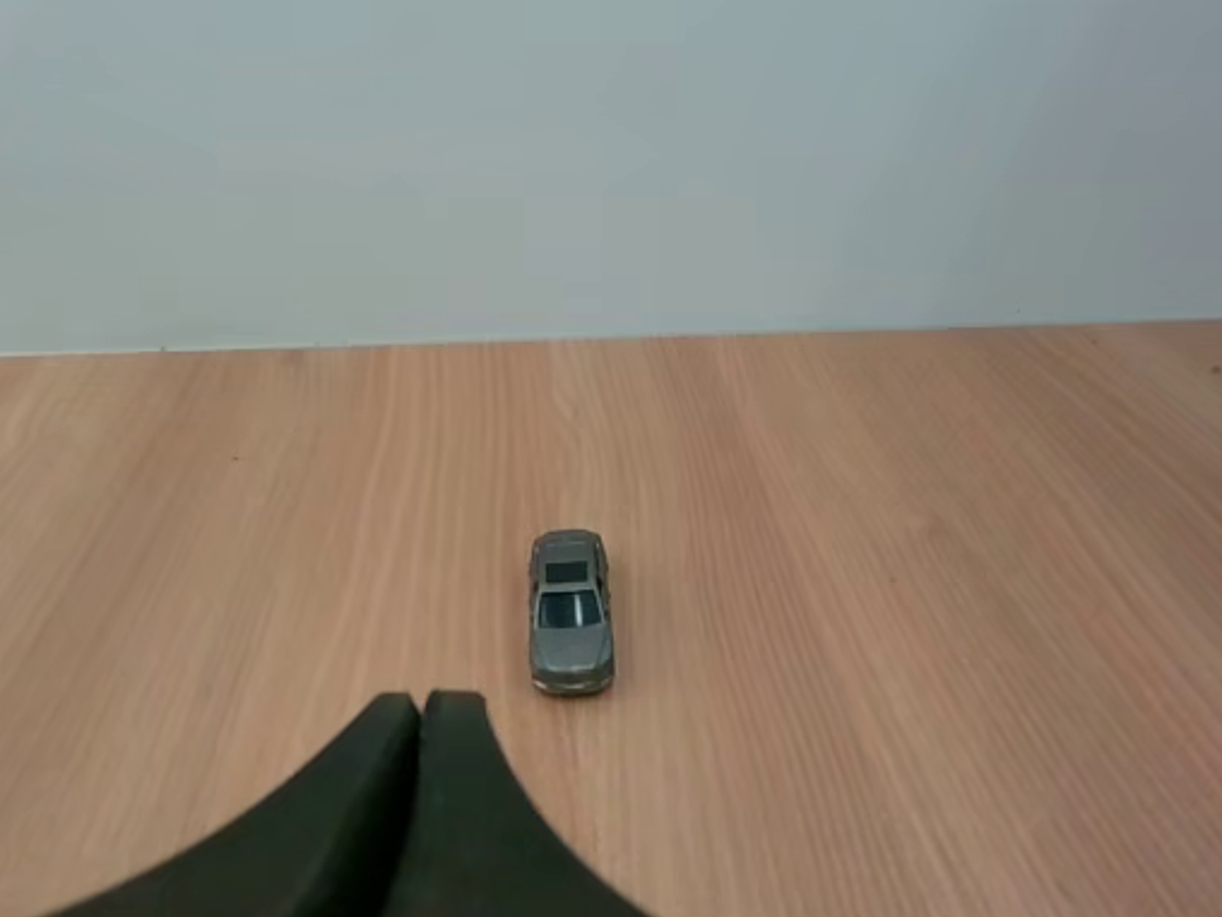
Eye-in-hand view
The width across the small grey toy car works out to 25 mm.
